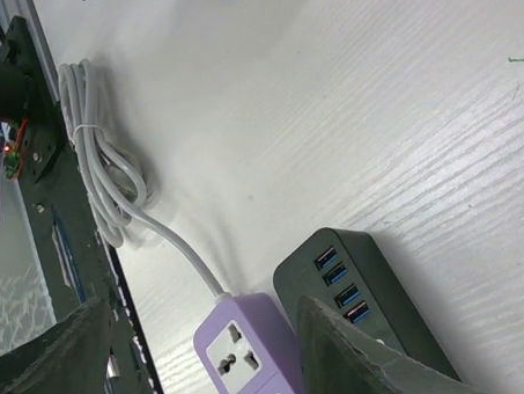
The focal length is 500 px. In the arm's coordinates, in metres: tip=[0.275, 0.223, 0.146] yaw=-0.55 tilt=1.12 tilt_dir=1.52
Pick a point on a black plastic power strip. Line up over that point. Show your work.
Black plastic power strip: pixel (337, 271)
Going straight down, the gripper lands at: (375, 290)
Gap right in the picture ~ -0.019 m
Gap up in the picture ~ 0.008 m
Picture right, in the arm's axes = (cos(yaw), sin(yaw)) = (cos(-0.55), sin(-0.55)) = (0.853, -0.523)
Picture up, in the arm's axes = (-sin(yaw), cos(yaw)) = (0.523, 0.853)
Move = gap right * picture right + gap up * picture up = -0.019 * (0.853, -0.523) + 0.008 * (0.523, 0.853) = (-0.012, 0.017) m
New position = tip + move = (0.275, 0.223) + (-0.012, 0.017) = (0.263, 0.240) m
Distance to move = sqrt((-0.012)**2 + 0.017**2) = 0.021 m
Already lined up (within 0.02 m)? 0.021 >= 0.02, so no
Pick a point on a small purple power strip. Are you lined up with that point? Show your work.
Small purple power strip: pixel (244, 341)
Going straight down, the gripper lands at: (375, 290)
Gap right in the picture ~ -0.080 m
Gap up in the picture ~ -0.032 m
Picture right, in the arm's axes = (cos(yaw), sin(yaw)) = (cos(-0.55), sin(-0.55)) = (0.853, -0.523)
Picture up, in the arm's axes = (-sin(yaw), cos(yaw)) = (0.523, 0.853)
Move = gap right * picture right + gap up * picture up = -0.080 * (0.853, -0.523) + (-0.032) * (0.523, 0.853) = (-0.085, 0.015) m
New position = tip + move = (0.275, 0.223) + (-0.085, 0.015) = (0.190, 0.238) m
Distance to move = sqrt((-0.085)**2 + 0.015**2) = 0.086 m
Lined up (within 0.02 m)? 0.086 >= 0.02, so no
